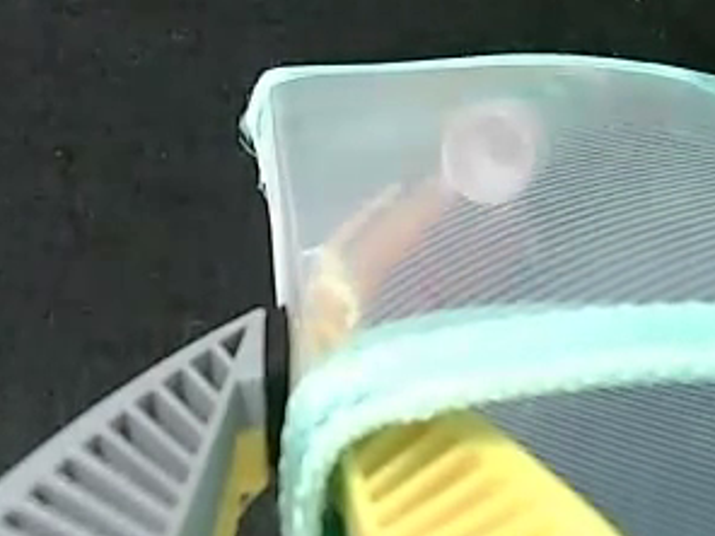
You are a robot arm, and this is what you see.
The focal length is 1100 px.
**The surface at [126, 245] — depth in centimetres? Roughly is fine. Leave out the unit.**
29

**Which is farther out, the surface at [216, 235] or the surface at [595, 322]?**
surface at [216, 235]

**Work out how far the surface at [126, 245] is from the surface at [493, 353]. I need it in centimetres. Roughly is fine. Leave out the unit.**
19

**If I'm looking through this camera, how far away is the surface at [10, 85] in centimetres? Roughly is fine. Leave out the unit.**
28

**which of the surface at [3, 329] and the surface at [493, 353] does the camera see from farther away**
surface at [3, 329]

**Estimate the real-world distance between the surface at [216, 235] and the surface at [3, 329]. I need it in centimetres. Roughly is fine. Leave out the unit.**
6

**If I drew a straight line from the surface at [136, 476] to the surface at [10, 85], how long would it be in centimetres? Roughly is fine. Leave out the unit.**
20

**Estimate how far from the lens the surface at [136, 476] is. I need it in centimetres. Roughly is fine. Leave out the unit.**
11

